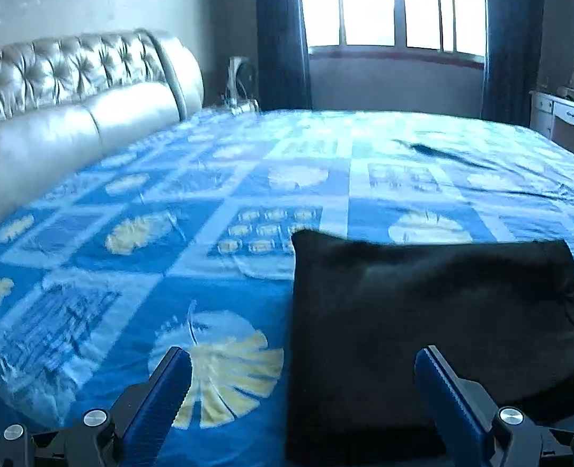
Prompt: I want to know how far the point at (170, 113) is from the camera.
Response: 58.4 inches

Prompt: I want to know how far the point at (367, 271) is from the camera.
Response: 11.3 inches

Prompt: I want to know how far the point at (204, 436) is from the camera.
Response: 7.6 inches

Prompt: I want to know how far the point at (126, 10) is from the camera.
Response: 54.8 inches

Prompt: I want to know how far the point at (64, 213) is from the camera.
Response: 25.3 inches

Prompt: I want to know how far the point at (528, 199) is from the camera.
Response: 20.9 inches

